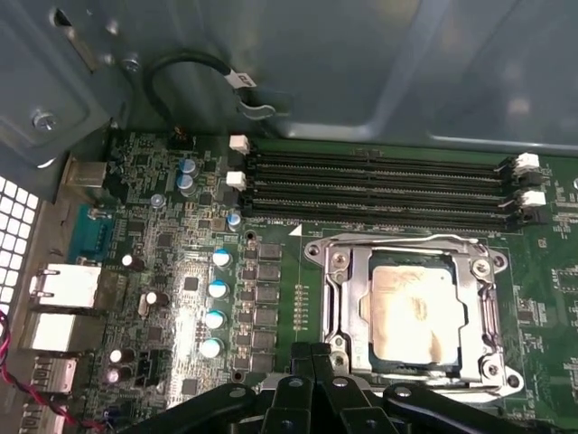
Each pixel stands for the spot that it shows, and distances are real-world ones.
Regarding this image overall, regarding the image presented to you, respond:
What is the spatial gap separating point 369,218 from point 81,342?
14.3cm

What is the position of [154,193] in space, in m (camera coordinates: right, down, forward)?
(-0.069, -0.014, 0.188)

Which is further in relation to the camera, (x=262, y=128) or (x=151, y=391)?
(x=262, y=128)

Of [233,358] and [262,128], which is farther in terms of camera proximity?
[262,128]

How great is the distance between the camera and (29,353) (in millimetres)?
142

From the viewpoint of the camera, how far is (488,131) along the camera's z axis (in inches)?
7.31

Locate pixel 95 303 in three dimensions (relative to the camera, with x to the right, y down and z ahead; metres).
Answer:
(-0.077, 0.033, 0.144)

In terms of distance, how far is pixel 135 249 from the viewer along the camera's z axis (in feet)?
0.586

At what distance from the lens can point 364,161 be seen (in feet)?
0.634

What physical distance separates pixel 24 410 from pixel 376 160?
0.194m

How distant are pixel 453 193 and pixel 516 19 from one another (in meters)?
0.088

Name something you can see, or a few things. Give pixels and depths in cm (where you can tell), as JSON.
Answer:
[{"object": "silvery cpu cover", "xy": [349, 298], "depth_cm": 16.8}, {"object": "thin wire locking lever", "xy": [397, 240]}, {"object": "green motherboard", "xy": [162, 180], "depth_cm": 19.0}]

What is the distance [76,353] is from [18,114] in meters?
0.097

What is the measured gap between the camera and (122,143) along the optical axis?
7.72 inches

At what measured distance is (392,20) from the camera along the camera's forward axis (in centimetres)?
12.7

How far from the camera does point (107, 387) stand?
6.25 inches

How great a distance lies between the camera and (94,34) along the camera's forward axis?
12.7 cm

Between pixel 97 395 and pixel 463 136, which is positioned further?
pixel 463 136
